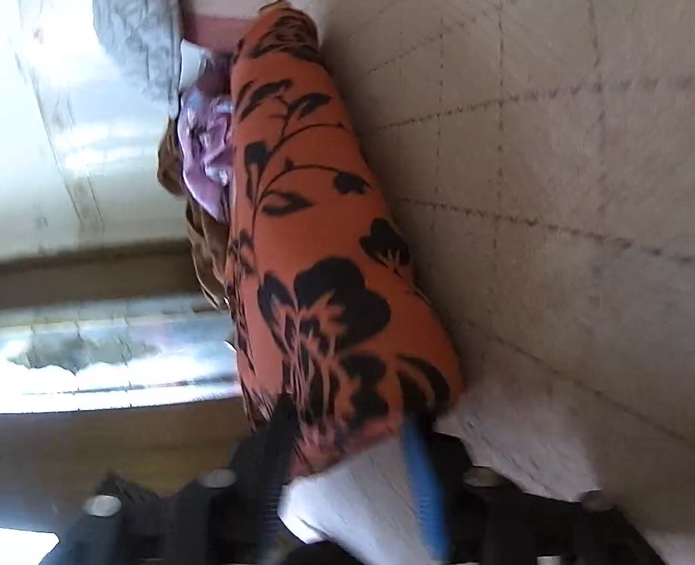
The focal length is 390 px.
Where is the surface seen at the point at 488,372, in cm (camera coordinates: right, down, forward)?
(4.2, 2.6, 10.9)

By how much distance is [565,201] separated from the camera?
0.08 m

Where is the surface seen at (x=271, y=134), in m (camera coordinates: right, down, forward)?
(-0.031, -0.060, 0.151)

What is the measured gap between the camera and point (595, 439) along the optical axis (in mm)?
70

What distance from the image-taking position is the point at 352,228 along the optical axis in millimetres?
126

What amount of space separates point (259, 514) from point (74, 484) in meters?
1.27

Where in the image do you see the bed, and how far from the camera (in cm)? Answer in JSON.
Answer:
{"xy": [593, 104], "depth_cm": 6.4}

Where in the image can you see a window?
(71, 353)

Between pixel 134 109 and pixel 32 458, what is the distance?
1128mm

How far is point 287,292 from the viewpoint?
124 mm

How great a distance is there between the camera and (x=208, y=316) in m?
1.29

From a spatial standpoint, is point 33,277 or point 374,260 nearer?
point 374,260

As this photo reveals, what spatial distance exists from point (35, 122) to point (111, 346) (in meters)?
0.77

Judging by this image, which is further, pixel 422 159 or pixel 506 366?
pixel 422 159

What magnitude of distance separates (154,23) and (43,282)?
1108mm

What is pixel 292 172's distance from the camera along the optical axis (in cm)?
13.9

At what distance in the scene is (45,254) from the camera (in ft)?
3.79

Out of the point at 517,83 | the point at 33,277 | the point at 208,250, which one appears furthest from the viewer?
the point at 33,277

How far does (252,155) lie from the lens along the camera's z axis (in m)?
0.15
